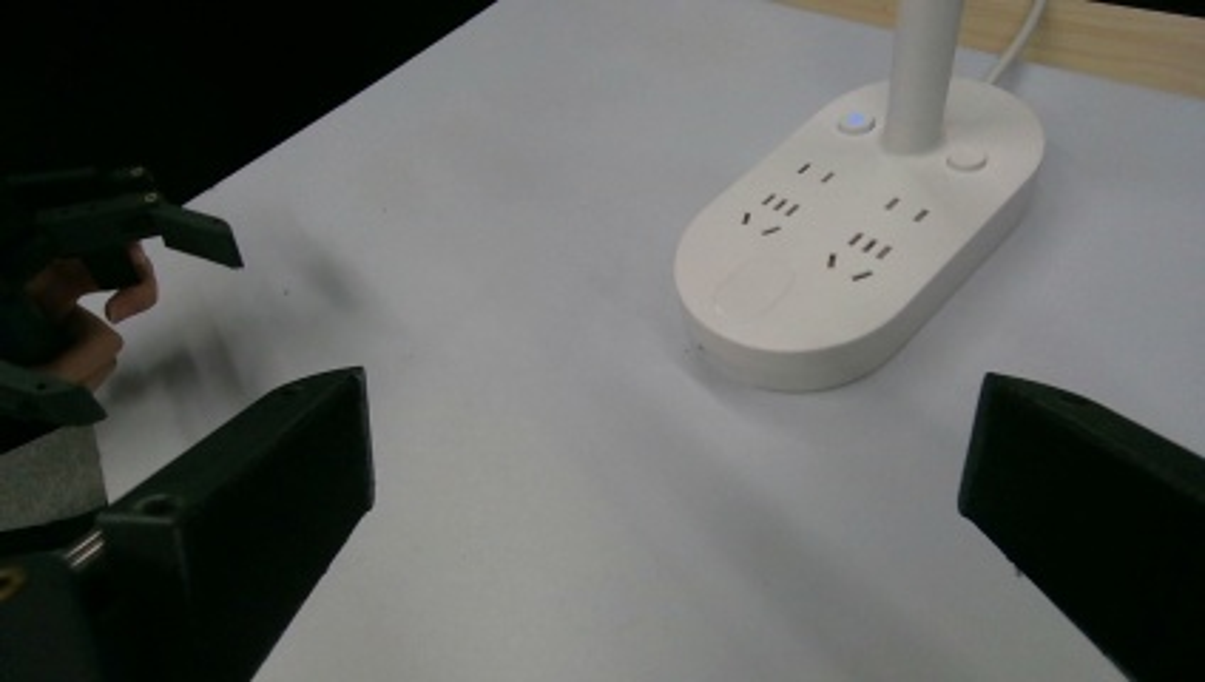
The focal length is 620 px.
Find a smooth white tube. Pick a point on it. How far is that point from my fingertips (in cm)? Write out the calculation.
Where the fingertips would meet: pixel (650, 376), depth ≈ 11.2 cm
Smooth white tube: pixel (927, 109), depth ≈ 24.6 cm
Ahead = object depth - fingertip depth = 24.6 - 11.2 = 13.4 cm
Right of the fingertips ≈ 12.2 cm
Down from the fingertips ≈ -9.9 cm
Distance = √(ahead² + right² + down²) = √(13.4² + 12.2² + (-9.9)²) = 20.6 cm
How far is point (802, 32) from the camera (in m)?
0.39
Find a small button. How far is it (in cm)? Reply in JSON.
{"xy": [856, 123], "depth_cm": 28.0}
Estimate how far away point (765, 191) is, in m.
0.28
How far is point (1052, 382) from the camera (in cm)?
22.1
